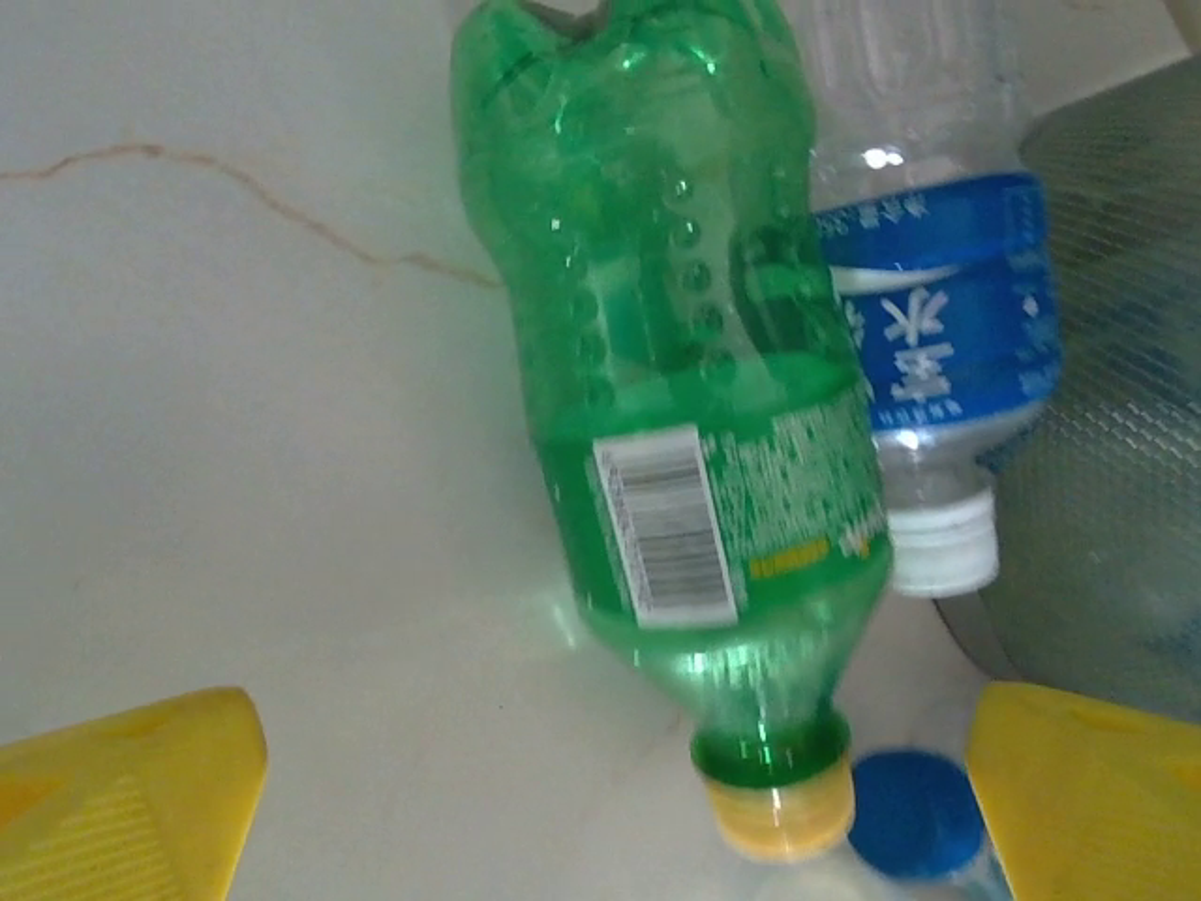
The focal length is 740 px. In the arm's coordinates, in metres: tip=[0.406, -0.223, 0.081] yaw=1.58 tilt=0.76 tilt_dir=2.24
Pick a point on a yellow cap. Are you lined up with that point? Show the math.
Yellow cap: pixel (785, 821)
Going straight down, the gripper lands at: (427, 629)
Offset right in the picture ≈ 0.055 m
Offset up in the picture ≈ -0.038 m
Picture right, in the arm's axes = (cos(yaw), sin(yaw)) = (cos(1.58), sin(1.58)) = (-0.009, 1.000)
Picture up, in the arm's axes = (-sin(yaw), cos(yaw)) = (-1.000, -0.009)
Move = offset right × picture right + offset up × picture up = 0.055 × (-0.009, 1.000) + (-0.038) × (-1.000, -0.009) = (0.038, 0.055) m
Goal = tip + move = (0.406, -0.223) + (0.038, 0.055) = (0.444, -0.168) m
Distance to move = √(0.038² + 0.055²) = 0.067 m
Lined up (within 0.02 m)? 0.067 ≥ 0.02, so no
